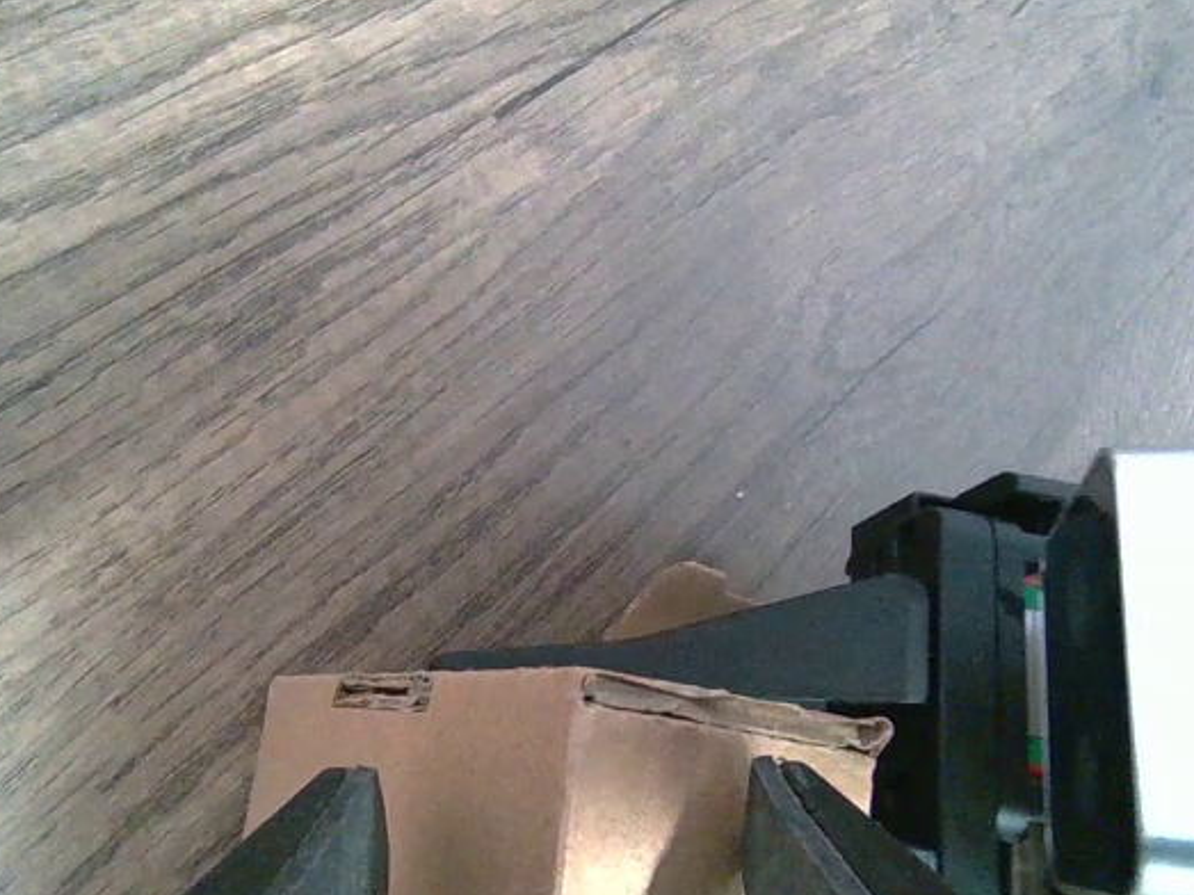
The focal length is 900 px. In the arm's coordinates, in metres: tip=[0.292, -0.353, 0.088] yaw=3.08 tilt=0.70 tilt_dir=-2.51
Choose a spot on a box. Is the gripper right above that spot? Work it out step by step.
Box: at (562, 802)
Going straight down, the gripper lands at: (565, 817)
Offset right in the image ≈ -0.006 m
Offset up in the image ≈ 0.006 m
Image right, in the arm's axes = (cos(yaw), sin(yaw)) = (cos(3.08), sin(3.08)) = (-0.998, 0.062)
Image up, in the arm's axes = (-sin(yaw), cos(yaw)) = (-0.062, -0.998)
Move = offset right × image right + offset up × image up = -0.006 × (-0.998, 0.062) + 0.006 × (-0.062, -0.998) = (0.006, -0.006) m
New position = tip + move = (0.292, -0.353) + (0.006, -0.006) = (0.298, -0.359) m
Distance to move = √(0.006² + (-0.006)²) = 0.008 m
Lined up (within 0.02 m)? 0.008 < 0.02, so yes
